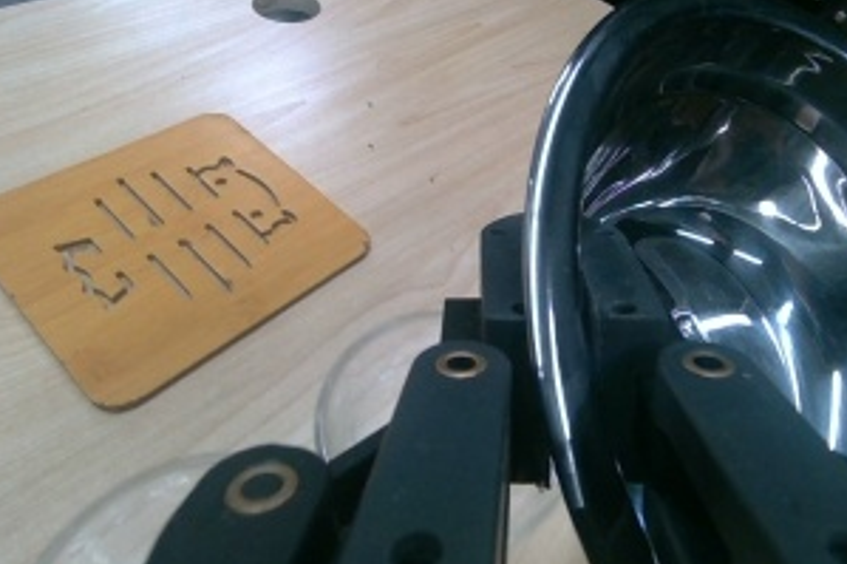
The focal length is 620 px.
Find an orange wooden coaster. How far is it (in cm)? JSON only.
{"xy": [148, 250], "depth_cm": 28.8}
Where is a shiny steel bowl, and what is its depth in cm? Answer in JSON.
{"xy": [743, 151], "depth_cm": 18.3}
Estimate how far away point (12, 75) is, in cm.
35.6
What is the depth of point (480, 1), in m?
0.519
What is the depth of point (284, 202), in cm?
32.5
